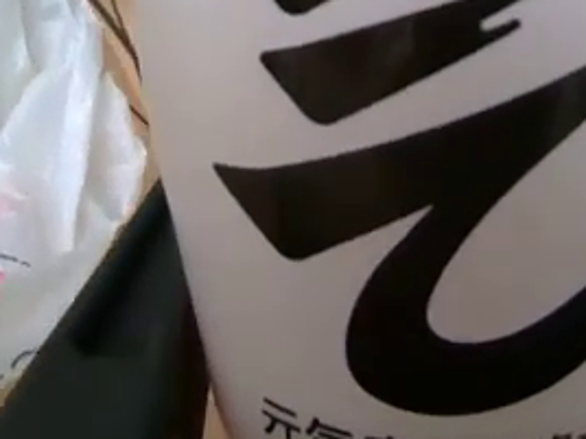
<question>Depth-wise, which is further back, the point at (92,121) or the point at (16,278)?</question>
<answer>The point at (92,121)</answer>
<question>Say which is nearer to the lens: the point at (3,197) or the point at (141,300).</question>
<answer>The point at (141,300)</answer>
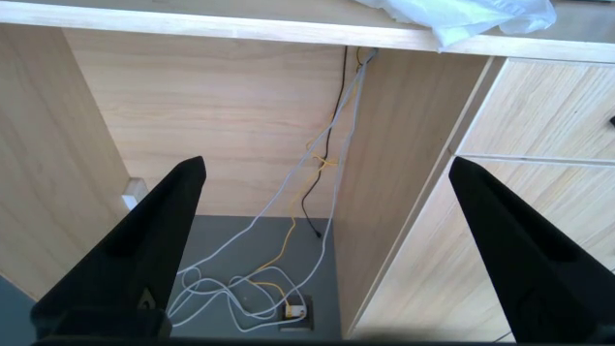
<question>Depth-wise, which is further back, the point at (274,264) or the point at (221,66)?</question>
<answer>The point at (274,264)</answer>
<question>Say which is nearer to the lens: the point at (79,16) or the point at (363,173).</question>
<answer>The point at (79,16)</answer>
